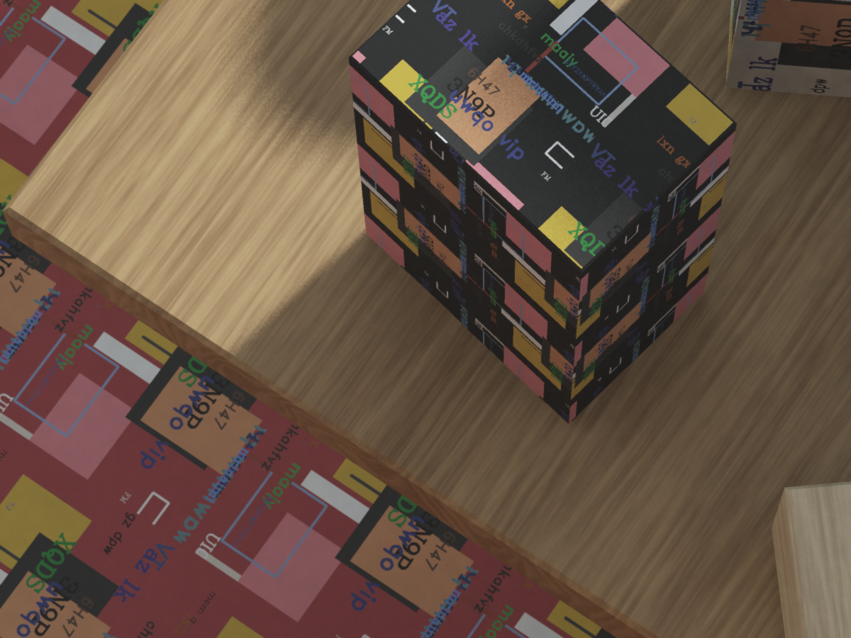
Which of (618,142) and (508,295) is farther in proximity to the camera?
(508,295)

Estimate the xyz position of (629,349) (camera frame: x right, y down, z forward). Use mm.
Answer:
(66, 10, 1107)

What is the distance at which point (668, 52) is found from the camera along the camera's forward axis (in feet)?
3.812

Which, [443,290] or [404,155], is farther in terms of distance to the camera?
[443,290]

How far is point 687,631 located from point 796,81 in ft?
0.624

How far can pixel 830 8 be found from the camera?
1085 mm

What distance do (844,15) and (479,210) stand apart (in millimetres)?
157

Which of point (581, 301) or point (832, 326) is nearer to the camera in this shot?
point (581, 301)

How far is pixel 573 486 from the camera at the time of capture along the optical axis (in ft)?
3.660

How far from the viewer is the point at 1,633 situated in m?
1.996

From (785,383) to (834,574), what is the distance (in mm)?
94

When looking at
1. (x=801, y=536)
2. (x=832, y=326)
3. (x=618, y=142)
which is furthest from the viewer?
(x=832, y=326)

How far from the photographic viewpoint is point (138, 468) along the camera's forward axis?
2.026 metres

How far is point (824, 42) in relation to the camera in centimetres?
111.2

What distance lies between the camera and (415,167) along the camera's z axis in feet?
3.377

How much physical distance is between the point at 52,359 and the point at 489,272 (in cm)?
102.4

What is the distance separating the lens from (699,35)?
45.81 inches

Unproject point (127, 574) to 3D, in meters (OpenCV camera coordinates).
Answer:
(-0.175, 0.150, 2.006)

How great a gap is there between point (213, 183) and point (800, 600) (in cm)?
24.9

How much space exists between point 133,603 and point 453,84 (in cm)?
105.2

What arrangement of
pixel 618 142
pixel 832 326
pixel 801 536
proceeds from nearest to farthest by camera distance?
pixel 618 142 → pixel 801 536 → pixel 832 326

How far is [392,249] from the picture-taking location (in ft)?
3.707

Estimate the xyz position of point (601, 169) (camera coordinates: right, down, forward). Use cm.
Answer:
(5.0, -4.3, 98.2)
